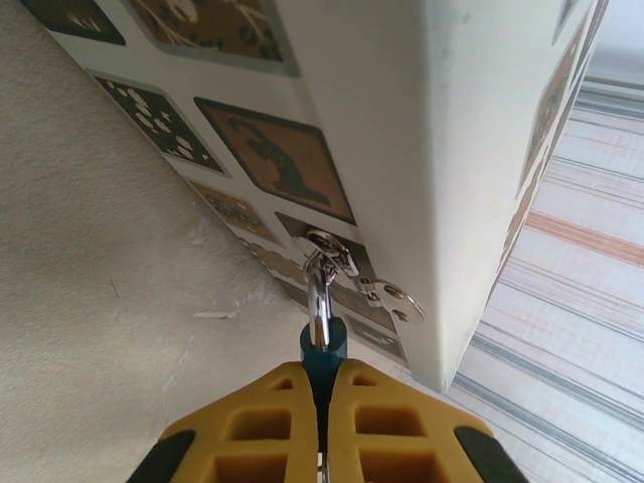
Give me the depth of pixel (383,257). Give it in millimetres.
around 83 mm
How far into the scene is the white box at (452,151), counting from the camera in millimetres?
around 55 mm
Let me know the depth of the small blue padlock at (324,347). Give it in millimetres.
around 87 mm
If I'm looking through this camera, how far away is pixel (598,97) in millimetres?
around 665 mm
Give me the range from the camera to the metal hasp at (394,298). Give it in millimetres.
around 102 mm
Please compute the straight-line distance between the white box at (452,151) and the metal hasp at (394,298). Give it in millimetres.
around 55 mm
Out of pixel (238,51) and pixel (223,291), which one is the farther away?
pixel (223,291)
